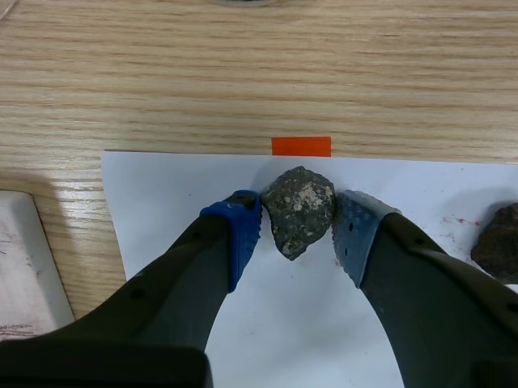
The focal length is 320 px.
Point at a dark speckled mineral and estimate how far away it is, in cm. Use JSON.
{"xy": [297, 201], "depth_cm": 12.1}
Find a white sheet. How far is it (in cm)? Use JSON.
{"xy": [295, 326], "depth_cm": 14.8}
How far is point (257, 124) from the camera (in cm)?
10.9
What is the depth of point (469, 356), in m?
0.07
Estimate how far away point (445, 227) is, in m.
0.12
